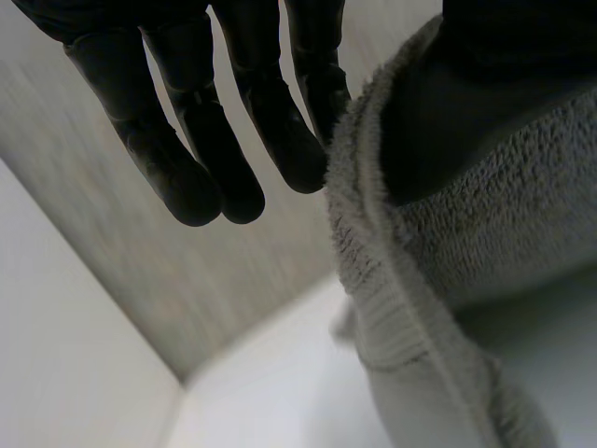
proximity winner pixel (69,350) vs pixel (312,305):
Pixel (69,350).
depth reading for pixel (182,305):
64.1 cm.
d_depth(pixel (6,186), pixel (288,369)):
11.3 cm.
Euclidean distance pixel (188,265) to pixel (130,326):
14.0 cm.
camera-to-pixel (130,326) distance:
61.6 cm.
